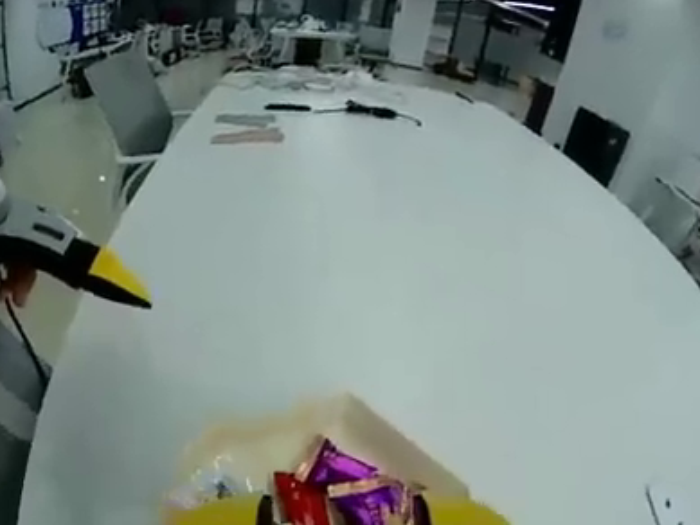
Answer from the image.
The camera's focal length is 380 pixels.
- How far off is the tray @ column 357, row 419 from whoever took this picture? Tell me briefly.
- It's 10 inches away.
- Find the distance between point column 366, row 443 and the camera. Tell me briefly.
- Looks like 10 inches.
- how about point column 206, row 295, is it farther than 22 inches from the camera
(yes/no)
- no
- I'd like to know how much farther point column 40, row 304 is than point column 511, row 389 from where the camera is. Tell me briefly.
- 42 inches more distance.
- Out of point column 312, row 279 and point column 137, row 54, which one is the farther away? Tell me briefly.
- It would be point column 137, row 54.
- Estimate the camera's range to point column 351, row 369. Tell me briefly.
- It's 13 inches away.
- How far does the tray @ column 357, row 419 sit from point column 312, row 279? Tell me briefly.
- Approximately 7 inches.
